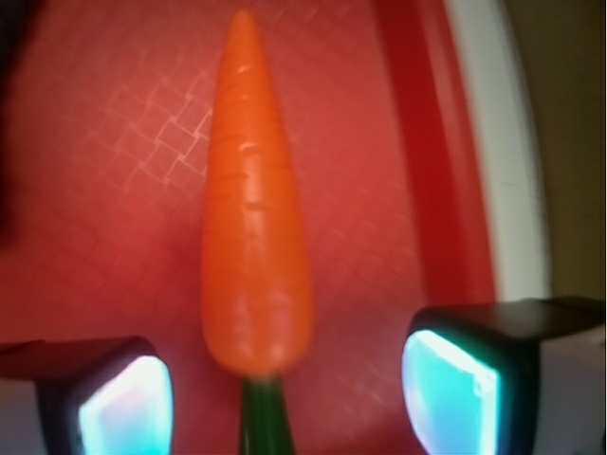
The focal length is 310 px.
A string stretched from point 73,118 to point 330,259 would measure 96 mm.
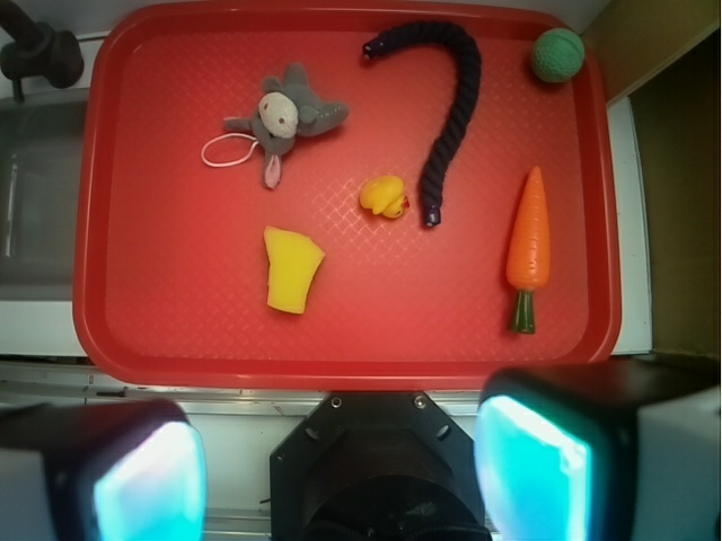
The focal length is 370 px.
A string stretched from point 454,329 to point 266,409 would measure 151 mm.
